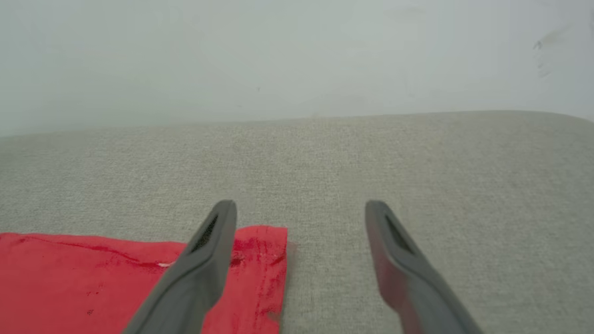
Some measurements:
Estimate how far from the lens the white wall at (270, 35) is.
19.4 inches
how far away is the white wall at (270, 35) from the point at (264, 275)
15.7 inches
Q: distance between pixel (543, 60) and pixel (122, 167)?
23.4 inches
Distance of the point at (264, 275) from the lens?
7.5 inches
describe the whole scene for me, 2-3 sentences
Two dark gripper fingers reach in from the bottom of the view over a grey, fabric-like surface. A piece of red cloth lies at the lower left, partly behind the left finger. A plain pale wall fills the background.
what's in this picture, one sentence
A red cloth lies on a grey fabric-like surface in front of a pale wall, with two dark gripper fingers in the foreground.
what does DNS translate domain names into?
IP addresses
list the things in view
red cloth, grey surface, pale wall, two gripper fingers
